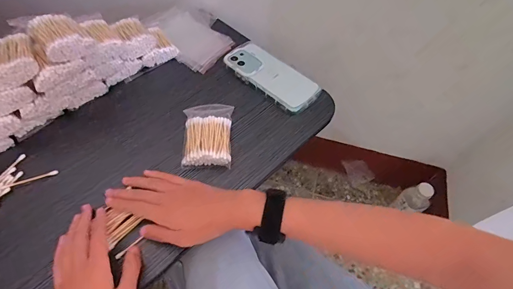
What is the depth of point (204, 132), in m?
0.427
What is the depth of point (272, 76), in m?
0.504
